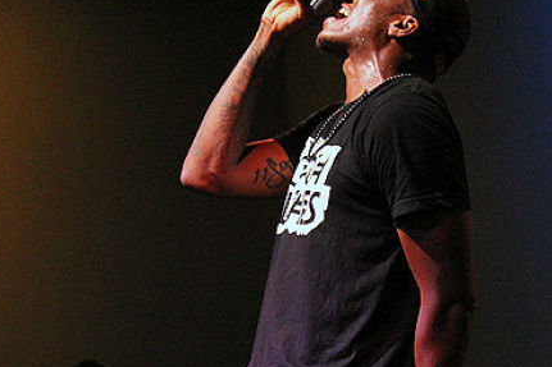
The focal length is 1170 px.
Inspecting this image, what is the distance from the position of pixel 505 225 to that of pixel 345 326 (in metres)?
2.95

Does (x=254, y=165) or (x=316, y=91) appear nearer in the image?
(x=254, y=165)

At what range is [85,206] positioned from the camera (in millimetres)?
6090

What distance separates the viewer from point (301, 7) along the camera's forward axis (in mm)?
1900

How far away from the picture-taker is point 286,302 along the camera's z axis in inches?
64.0

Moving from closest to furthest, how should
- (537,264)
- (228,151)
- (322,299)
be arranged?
(322,299) < (228,151) < (537,264)

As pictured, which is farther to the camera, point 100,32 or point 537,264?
point 100,32

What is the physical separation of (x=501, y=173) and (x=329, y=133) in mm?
2824

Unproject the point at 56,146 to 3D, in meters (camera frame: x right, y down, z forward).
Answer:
(-1.13, -0.19, 6.12)

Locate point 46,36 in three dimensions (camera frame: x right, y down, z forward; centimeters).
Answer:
(-119, -77, 620)

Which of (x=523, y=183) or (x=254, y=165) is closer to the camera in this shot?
(x=254, y=165)

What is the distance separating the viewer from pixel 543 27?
168 inches

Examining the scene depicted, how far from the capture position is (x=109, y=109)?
619 cm

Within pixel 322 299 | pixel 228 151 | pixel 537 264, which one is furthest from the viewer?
pixel 537 264

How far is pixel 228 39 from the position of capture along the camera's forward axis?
6389mm

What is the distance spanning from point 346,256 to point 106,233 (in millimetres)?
4609

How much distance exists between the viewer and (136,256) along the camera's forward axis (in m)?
6.11

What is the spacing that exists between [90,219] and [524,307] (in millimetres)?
2609

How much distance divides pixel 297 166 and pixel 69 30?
183 inches

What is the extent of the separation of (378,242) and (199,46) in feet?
15.9

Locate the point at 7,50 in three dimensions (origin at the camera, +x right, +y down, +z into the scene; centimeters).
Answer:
(-138, -69, 614)

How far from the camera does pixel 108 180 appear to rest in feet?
20.1

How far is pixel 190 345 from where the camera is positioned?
20.0 ft
